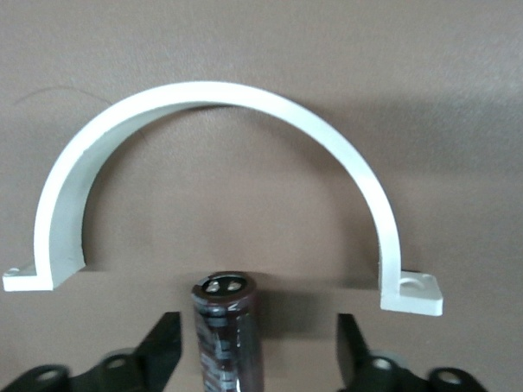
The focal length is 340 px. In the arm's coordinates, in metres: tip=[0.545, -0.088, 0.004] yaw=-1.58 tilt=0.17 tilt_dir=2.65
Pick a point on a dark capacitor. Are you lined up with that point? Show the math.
Dark capacitor: at (226, 341)
Where the gripper would land: (258, 337)
Error right in the image: about -0.012 m
Error up in the image: about 0.007 m
Image right, in the arm's axes = (cos(yaw), sin(yaw)) = (cos(-1.58), sin(-1.58)) = (-0.009, -1.000)
Image up, in the arm's axes = (-sin(yaw), cos(yaw)) = (1.000, -0.009)
Move = error right * image right + error up * image up = -0.012 * (-0.009, -1.000) + 0.007 * (1.000, -0.009) = (0.007, 0.012) m
Goal = tip + move = (0.545, -0.088) + (0.007, 0.012) = (0.552, -0.076) m
Distance to move = sqrt(0.007^2 + 0.012^2) = 0.014 m
Lined up (within 0.02 m)? 0.014 < 0.02, so yes
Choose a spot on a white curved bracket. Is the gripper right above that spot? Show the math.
White curved bracket: at (216, 99)
Where the gripper would land: (258, 337)
Error right in the image: about -0.010 m
Error up in the image: about 0.110 m
Image right, in the arm's axes = (cos(yaw), sin(yaw)) = (cos(-1.58), sin(-1.58)) = (-0.009, -1.000)
Image up, in the arm's axes = (-sin(yaw), cos(yaw)) = (1.000, -0.009)
Move = error right * image right + error up * image up = -0.010 * (-0.009, -1.000) + 0.110 * (1.000, -0.009) = (0.110, 0.009) m
Goal = tip + move = (0.545, -0.088) + (0.110, 0.009) = (0.655, -0.079) m
Distance to move = sqrt(0.110^2 + 0.009^2) = 0.110 m
Lined up (within 0.02 m)? 0.110 >= 0.02, so no
